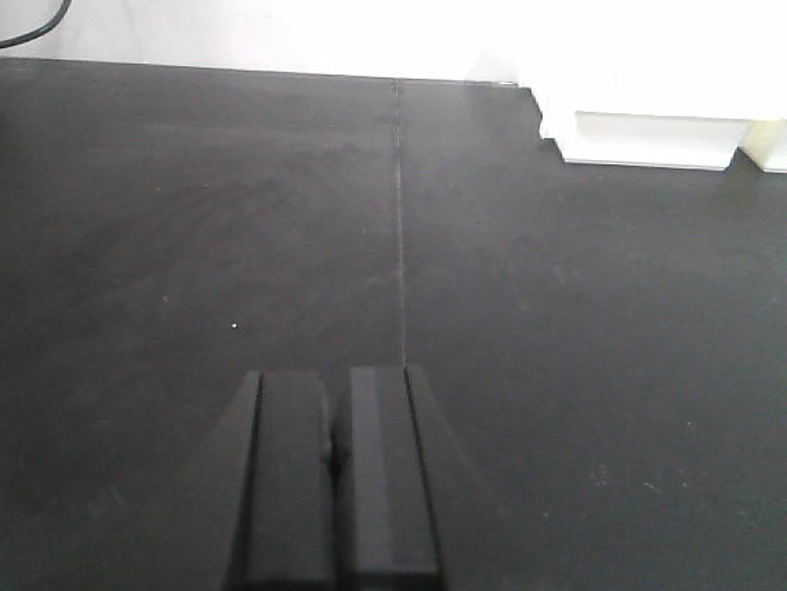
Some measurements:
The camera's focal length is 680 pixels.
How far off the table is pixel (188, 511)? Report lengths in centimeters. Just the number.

17

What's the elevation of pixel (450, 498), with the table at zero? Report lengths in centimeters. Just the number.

17

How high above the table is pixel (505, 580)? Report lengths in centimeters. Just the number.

17

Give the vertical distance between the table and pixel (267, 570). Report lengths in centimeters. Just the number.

17

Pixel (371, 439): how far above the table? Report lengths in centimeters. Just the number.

17

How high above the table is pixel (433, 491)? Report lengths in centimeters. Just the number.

17

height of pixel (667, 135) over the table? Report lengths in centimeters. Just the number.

3

